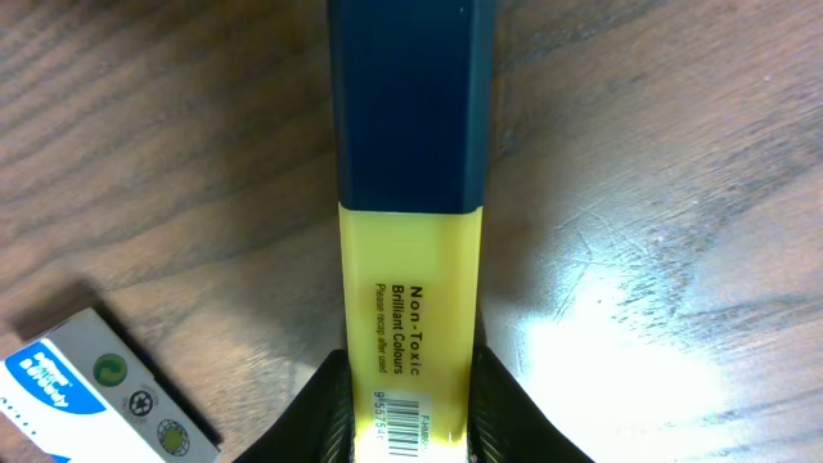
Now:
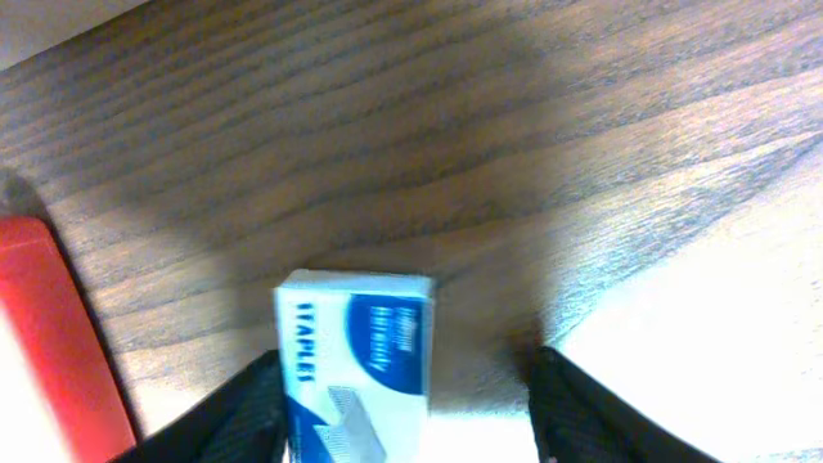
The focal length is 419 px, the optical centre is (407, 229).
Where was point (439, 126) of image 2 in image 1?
[126, 185]
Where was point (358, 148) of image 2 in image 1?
[65, 210]
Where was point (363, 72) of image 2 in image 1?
[41, 140]
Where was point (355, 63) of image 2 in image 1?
[31, 132]
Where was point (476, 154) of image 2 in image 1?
[167, 208]
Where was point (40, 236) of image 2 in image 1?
out of view
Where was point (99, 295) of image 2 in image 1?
out of view
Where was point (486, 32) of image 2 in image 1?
[136, 91]
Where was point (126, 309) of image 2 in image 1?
out of view
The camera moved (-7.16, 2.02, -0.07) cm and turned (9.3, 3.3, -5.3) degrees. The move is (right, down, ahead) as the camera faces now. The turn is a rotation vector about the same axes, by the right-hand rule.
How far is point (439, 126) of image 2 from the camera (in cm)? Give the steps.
Match in image 1: (126, 185)
Lens distortion: small
Corrected for the turn = (126, 185) rotated by (-9.3, -3.3, 5.3) degrees = (95, 225)
Disparity in x = 95 - 439 = -344 px
Pixels from centre = 95 - 407 = -312 px
Depth = (focal length × move right - pixels from centre × move ahead) / disparity = (419 × (-7.16) - (-312) × (-0.07)) / (-344) = (-3000.04 - 21.84) / (-344) = -3021.88 / (-344) = 8.8 cm
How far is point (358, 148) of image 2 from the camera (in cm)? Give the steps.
Match in image 1: (65, 210)
Lens distortion: small
Corrected for the turn = (65, 210) rotated by (-9.3, -3.3, 5.3) degrees = (23, 245)
Disparity in x = 23 - 358 = -335 px
Pixels from centre = 23 - 407 = -384 px
Depth = (focal length × move right - pixels from centre × move ahead) / disparity = (419 × (-7.16) - (-384) × (-0.07)) / (-335) = (-3000.04 - 26.88) / (-335) = -3026.92 / (-335) = 9.0 cm
